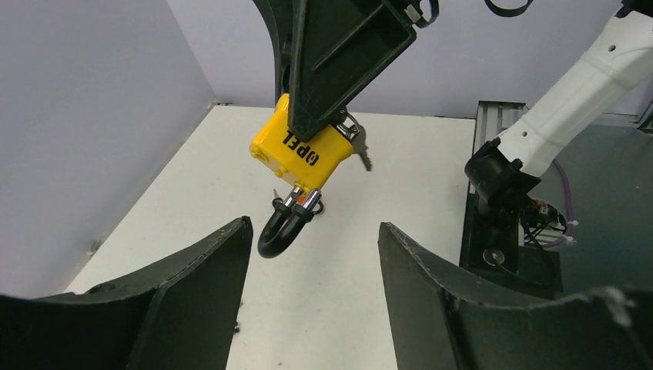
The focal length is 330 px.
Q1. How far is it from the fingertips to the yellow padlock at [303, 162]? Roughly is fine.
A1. Distance from the claw tips to the yellow padlock at [303, 162] is estimated at 4 cm.

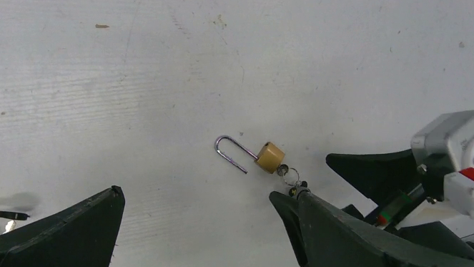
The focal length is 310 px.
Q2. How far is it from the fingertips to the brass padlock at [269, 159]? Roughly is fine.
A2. Distance from the claw tips to the brass padlock at [269, 159] is estimated at 23 cm.

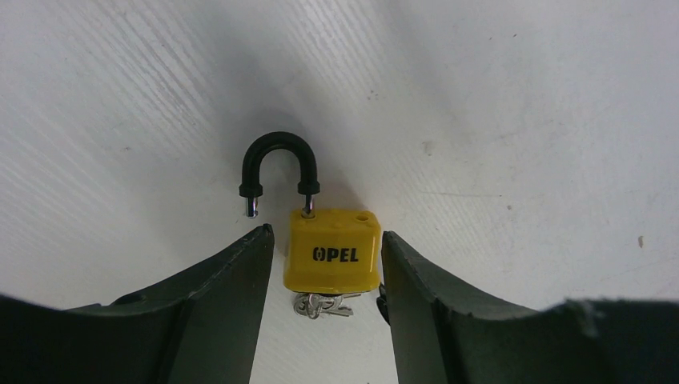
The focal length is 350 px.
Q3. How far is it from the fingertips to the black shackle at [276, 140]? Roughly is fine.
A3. Distance from the claw tips to the black shackle at [276, 140] is estimated at 5 cm.

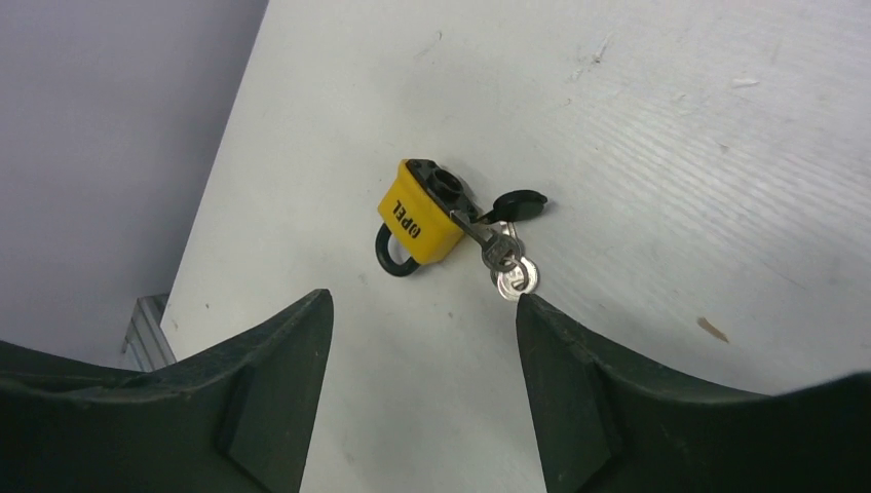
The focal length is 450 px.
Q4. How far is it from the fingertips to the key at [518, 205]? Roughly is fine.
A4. Distance from the claw tips to the key at [518, 205] is estimated at 8 cm.

